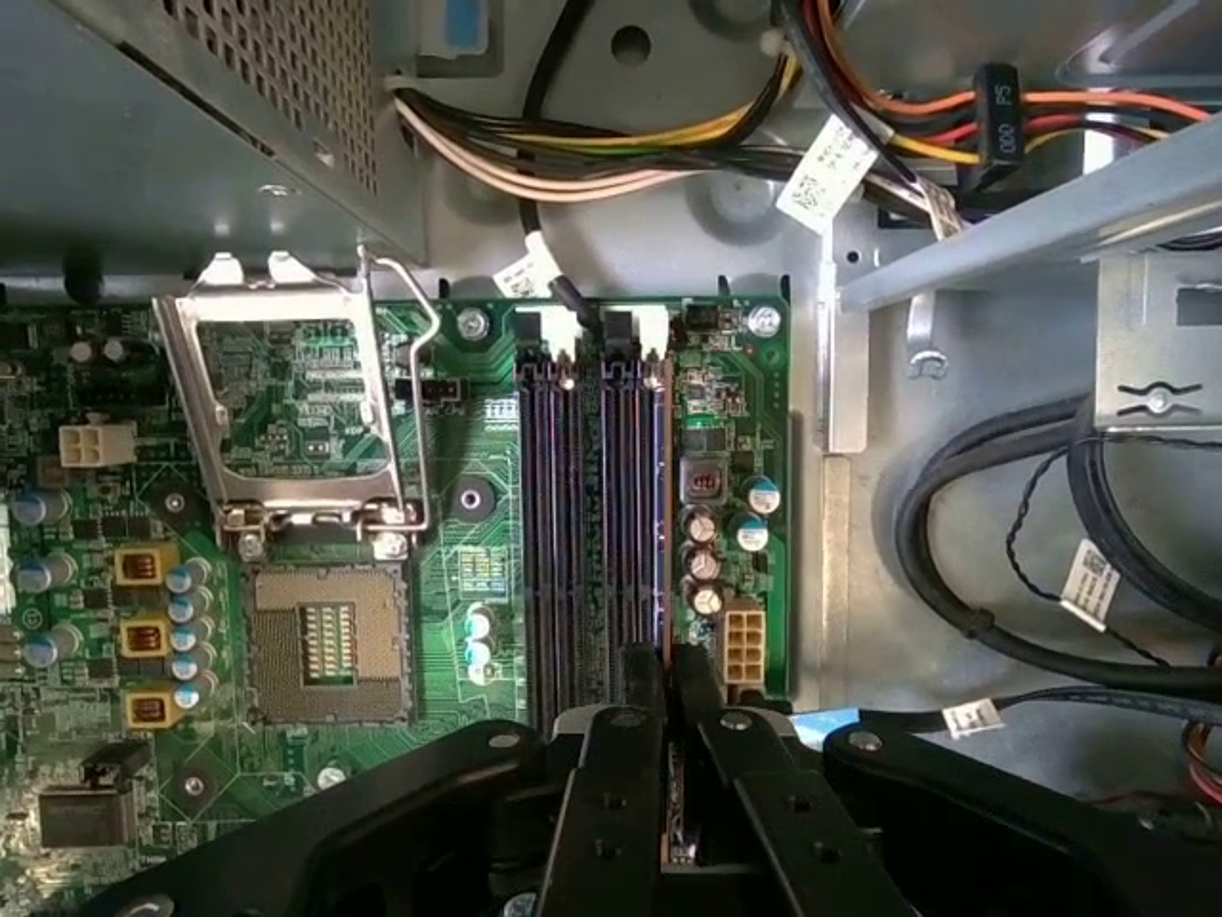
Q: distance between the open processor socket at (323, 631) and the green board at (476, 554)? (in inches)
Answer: 1.7 inches
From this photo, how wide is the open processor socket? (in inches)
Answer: 1.5 inches
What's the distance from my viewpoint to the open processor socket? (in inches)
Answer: 7.6 inches
